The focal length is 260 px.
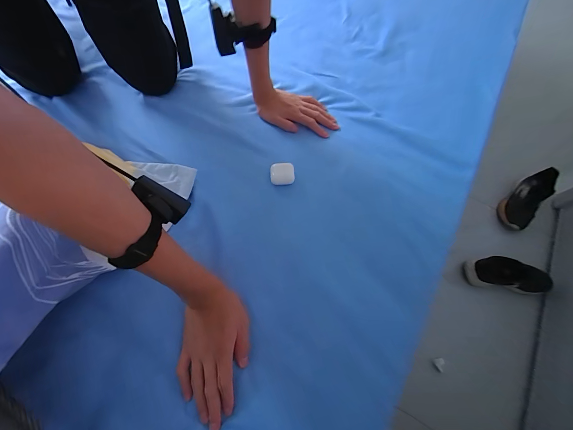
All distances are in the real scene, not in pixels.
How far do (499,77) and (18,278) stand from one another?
968 millimetres

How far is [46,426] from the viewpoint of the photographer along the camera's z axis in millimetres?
314

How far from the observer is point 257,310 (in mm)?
398

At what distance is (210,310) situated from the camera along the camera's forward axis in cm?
36.3

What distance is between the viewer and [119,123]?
0.536m

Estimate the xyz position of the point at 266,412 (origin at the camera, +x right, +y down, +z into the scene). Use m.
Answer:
(-0.027, 0.261, 0.339)

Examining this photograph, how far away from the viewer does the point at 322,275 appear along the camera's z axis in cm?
42.2

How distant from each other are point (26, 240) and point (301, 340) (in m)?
0.363

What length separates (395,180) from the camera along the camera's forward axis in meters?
0.492

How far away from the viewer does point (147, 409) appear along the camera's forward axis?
332 millimetres

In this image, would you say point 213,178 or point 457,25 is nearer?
point 213,178

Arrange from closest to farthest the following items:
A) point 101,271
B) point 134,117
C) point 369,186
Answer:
point 101,271, point 369,186, point 134,117

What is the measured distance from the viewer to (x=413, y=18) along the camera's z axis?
0.801 m

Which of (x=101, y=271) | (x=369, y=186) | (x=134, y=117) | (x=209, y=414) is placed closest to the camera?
(x=209, y=414)

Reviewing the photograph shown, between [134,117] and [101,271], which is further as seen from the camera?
[134,117]

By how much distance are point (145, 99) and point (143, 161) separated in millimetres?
183

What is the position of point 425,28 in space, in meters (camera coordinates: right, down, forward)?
(0.425, -0.571, 0.784)

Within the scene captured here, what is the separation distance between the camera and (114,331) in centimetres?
37.1

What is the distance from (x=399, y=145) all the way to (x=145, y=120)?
54.0 centimetres

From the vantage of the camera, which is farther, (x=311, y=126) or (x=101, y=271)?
(x=311, y=126)

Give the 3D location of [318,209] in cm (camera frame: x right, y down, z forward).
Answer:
(5.8, -1.0, 47.0)

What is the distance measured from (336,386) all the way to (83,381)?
337 mm

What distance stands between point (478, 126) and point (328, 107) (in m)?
0.329
